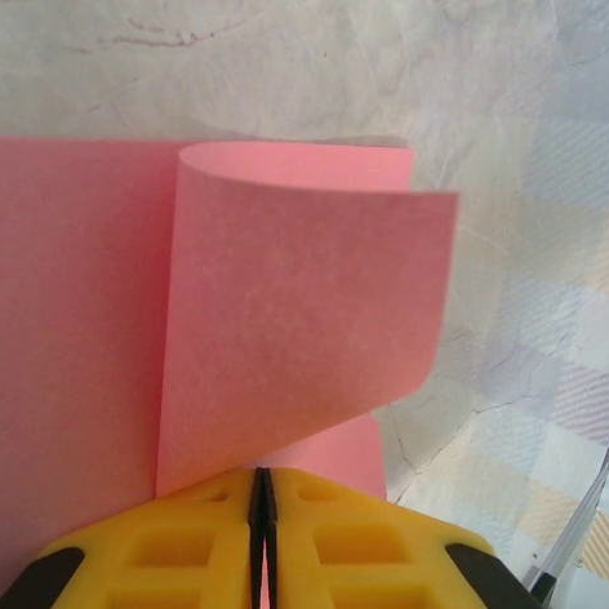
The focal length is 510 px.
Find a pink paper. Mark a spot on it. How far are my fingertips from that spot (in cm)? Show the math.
Where the fingertips would meet: pixel (261, 492), depth ~ 9.3 cm
Pink paper: pixel (309, 279), depth ~ 8.4 cm
Ahead = object depth - fingertip depth = 8.4 - 9.3 = -0.9 cm
Right of the fingertips ~ 0.8 cm
Down from the fingertips ~ -3.9 cm
Distance = sqrt(ahead**2 + right**2 + down**2) = sqrt((-0.9)**2 + 0.8**2 + (-3.9)**2) = 4.1 cm
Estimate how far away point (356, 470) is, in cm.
12.0
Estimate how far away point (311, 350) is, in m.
0.09
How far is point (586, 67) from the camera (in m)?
0.16
